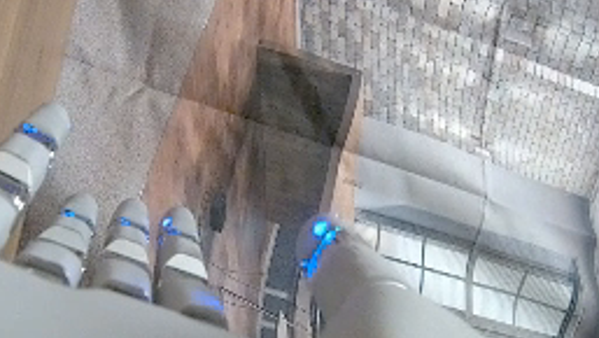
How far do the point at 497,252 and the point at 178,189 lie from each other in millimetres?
373

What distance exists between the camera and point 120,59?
0.52 metres

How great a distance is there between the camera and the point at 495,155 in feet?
2.15

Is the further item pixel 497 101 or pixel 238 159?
pixel 497 101

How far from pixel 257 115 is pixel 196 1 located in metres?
0.13

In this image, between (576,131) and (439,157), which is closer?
(439,157)

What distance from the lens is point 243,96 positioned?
562 millimetres

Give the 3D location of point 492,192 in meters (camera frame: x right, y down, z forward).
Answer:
(0.215, 0.024, 0.641)

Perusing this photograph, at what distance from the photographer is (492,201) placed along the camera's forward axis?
63.8 centimetres

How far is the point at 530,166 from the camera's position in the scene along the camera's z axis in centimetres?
67.4

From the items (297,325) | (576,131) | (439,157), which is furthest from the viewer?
(576,131)

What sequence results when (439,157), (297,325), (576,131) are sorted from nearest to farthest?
1. (297,325)
2. (439,157)
3. (576,131)

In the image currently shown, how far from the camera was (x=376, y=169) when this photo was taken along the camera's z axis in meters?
0.60

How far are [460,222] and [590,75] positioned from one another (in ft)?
0.85

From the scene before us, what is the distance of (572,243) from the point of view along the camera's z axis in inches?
26.42

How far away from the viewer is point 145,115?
1.730ft

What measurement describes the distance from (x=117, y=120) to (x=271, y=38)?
7.42 inches

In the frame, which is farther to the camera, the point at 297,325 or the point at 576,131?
the point at 576,131

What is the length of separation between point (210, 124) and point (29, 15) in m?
0.24

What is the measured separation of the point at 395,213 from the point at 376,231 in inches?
1.18

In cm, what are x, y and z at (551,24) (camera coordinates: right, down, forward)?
(30.5, -16.7, 70.3)

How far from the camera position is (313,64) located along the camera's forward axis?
1.919 ft

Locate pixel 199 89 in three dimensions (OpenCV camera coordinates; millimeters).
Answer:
(-112, -80, 548)
